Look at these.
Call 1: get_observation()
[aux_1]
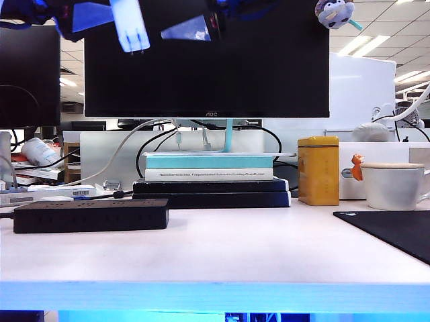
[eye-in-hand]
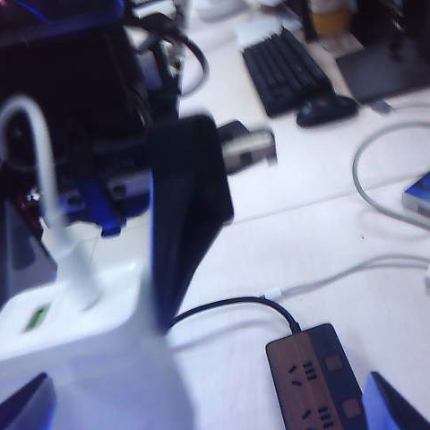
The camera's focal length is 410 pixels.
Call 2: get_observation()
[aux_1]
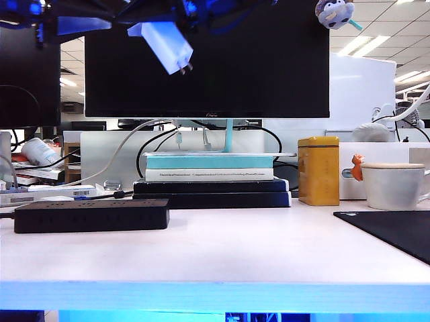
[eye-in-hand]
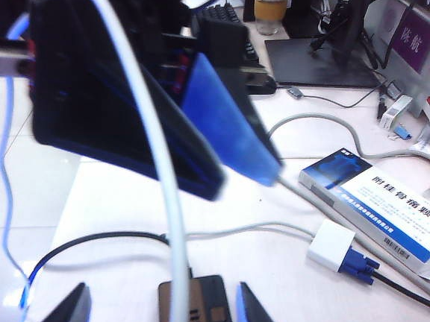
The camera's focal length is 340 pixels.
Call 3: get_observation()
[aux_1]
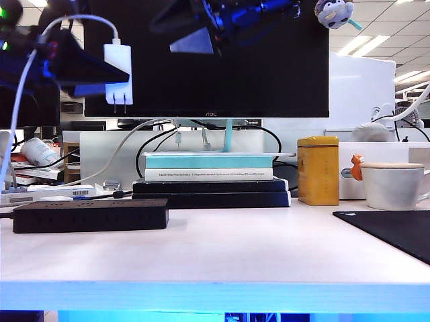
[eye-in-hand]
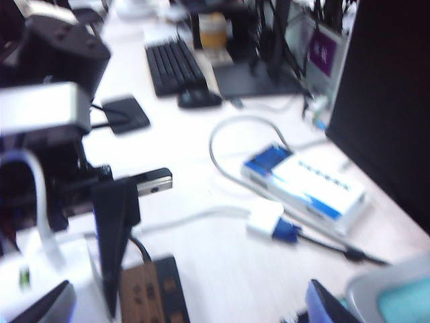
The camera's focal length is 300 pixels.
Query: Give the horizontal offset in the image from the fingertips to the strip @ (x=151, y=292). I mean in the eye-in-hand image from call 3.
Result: Close to 72 millimetres left.
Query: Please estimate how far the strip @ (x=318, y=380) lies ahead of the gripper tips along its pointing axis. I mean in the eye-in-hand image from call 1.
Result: 171 millimetres forward.
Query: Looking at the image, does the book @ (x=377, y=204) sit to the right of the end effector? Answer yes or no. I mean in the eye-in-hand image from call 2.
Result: Yes.
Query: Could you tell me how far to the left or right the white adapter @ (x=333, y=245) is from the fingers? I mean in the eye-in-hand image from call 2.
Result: Probably 173 millimetres right.
